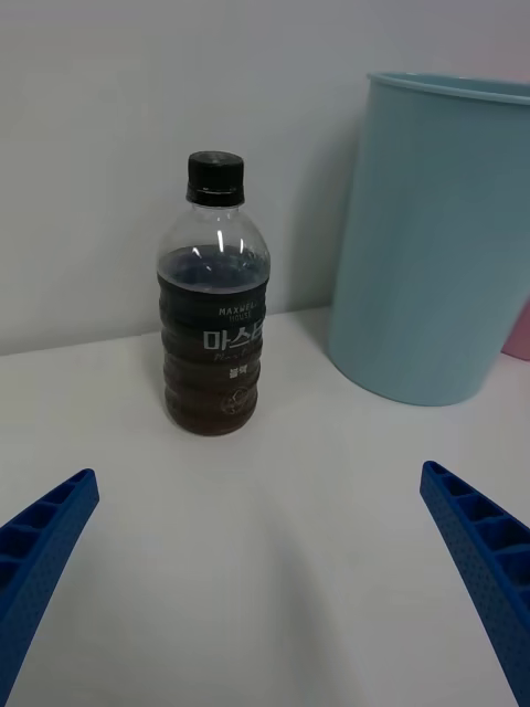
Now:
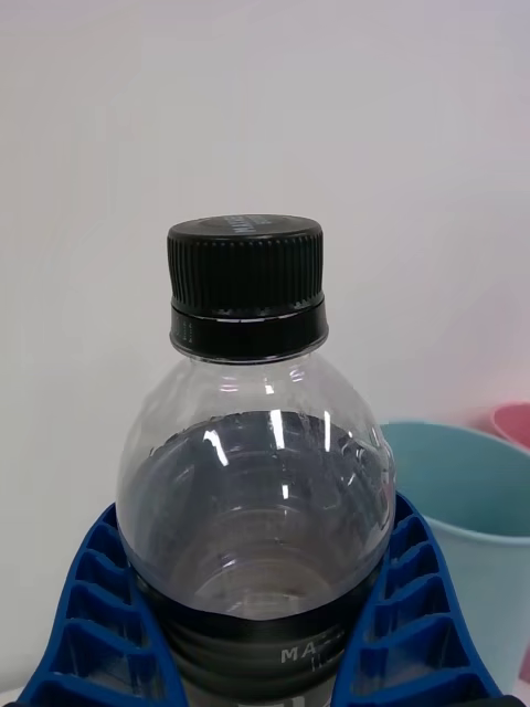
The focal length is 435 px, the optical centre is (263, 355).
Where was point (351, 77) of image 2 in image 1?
out of view
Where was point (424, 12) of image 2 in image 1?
out of view
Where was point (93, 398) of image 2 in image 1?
out of view
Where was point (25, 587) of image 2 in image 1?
[21, 245]
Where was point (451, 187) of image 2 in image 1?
out of view
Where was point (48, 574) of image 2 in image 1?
[43, 234]
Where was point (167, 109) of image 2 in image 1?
out of view
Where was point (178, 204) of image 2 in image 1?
out of view
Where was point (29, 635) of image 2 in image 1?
[35, 301]
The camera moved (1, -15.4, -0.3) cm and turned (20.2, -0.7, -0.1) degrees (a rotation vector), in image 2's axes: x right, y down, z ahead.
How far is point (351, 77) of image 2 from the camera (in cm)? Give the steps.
Match in image 1: out of view, so can't triangulate
Estimated depth ~ 32.5 cm
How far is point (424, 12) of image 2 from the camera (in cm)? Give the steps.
Match in image 1: out of view, so can't triangulate
Estimated depth ~ 33.9 cm
